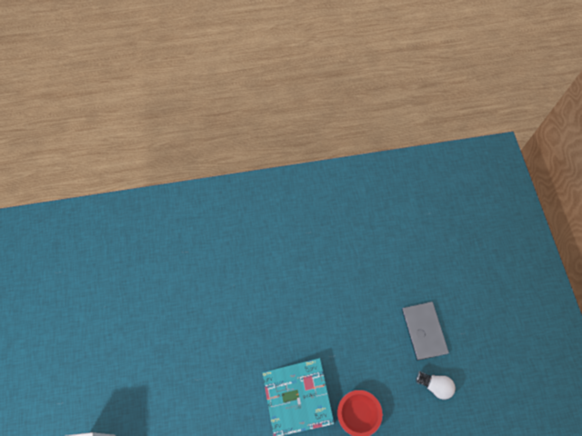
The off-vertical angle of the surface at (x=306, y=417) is 73°.
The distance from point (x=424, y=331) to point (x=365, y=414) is 136 mm.
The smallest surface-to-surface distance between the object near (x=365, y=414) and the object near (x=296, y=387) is 7 mm.
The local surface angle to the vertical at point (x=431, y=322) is 90°.
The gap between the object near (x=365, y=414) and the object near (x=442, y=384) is 57 mm.
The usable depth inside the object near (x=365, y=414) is 20 mm.
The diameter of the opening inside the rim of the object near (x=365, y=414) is 46 mm.
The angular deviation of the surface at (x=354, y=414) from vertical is 90°.
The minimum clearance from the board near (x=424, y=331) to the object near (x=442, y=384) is 16 mm.
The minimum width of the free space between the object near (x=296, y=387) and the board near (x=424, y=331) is 128 mm.
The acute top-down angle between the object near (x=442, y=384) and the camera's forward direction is 67°.
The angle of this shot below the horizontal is 67°.
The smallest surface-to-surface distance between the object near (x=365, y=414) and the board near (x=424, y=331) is 79 mm.
